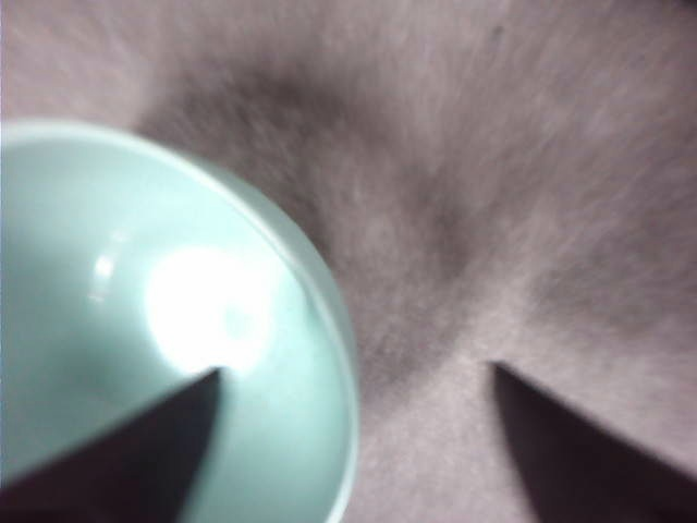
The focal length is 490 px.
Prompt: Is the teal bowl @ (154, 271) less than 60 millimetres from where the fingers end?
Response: No

